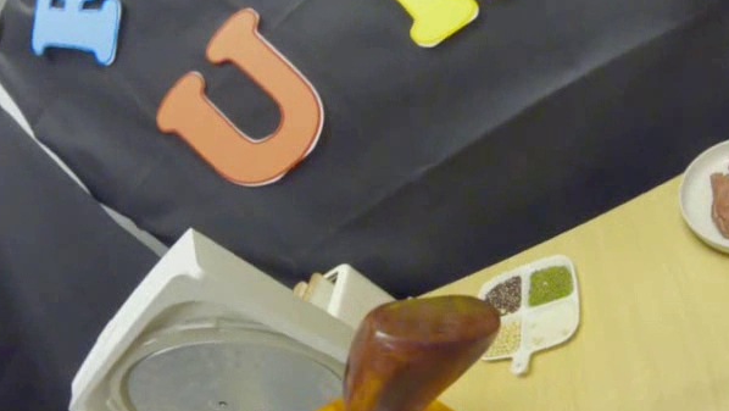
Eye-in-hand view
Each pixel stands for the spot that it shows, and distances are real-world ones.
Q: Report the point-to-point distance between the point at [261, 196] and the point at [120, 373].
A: 548 mm.
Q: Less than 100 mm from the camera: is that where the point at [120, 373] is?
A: Nope.
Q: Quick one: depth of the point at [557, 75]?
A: 506 mm.
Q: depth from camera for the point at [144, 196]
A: 715 mm.
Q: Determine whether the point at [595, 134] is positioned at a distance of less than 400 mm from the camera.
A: Nope.
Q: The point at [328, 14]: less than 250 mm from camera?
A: Nope.
